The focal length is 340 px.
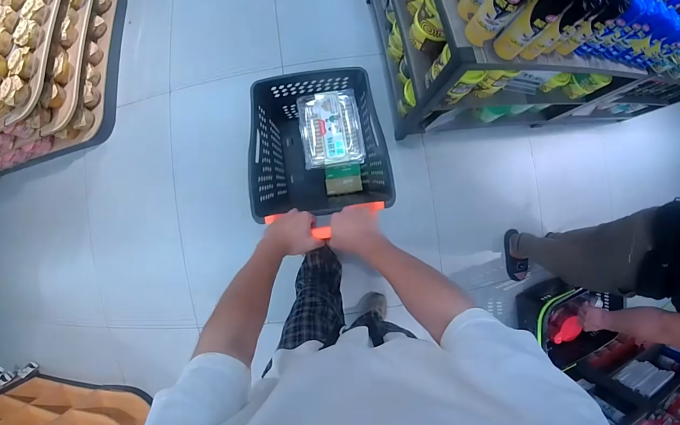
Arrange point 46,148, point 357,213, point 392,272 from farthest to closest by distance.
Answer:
point 46,148, point 357,213, point 392,272

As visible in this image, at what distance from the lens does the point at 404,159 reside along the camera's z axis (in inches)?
58.45

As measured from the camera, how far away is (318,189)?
4.480 feet

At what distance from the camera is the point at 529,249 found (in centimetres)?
141.5

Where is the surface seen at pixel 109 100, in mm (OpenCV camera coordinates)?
(-1208, -574, 1374)

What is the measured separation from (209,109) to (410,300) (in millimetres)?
1372

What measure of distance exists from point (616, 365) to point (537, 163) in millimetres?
1140

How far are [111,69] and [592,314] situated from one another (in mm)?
2385

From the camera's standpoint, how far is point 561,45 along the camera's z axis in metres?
0.602

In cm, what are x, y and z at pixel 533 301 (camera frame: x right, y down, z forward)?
(96.4, 45.1, 142.3)

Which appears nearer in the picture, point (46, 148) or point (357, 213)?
point (357, 213)

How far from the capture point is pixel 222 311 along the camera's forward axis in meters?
0.404

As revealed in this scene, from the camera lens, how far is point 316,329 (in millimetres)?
763

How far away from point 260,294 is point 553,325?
1.440m

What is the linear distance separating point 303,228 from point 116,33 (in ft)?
5.820

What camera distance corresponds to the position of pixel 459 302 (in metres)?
0.425

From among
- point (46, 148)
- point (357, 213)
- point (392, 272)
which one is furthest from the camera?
point (46, 148)

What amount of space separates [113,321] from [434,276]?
1.718 m

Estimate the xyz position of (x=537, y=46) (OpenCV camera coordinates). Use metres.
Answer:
(0.451, -0.366, 0.590)

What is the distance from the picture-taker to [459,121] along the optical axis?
1.358 meters

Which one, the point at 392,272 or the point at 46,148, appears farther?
the point at 46,148

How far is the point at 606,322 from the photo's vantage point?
0.757 metres
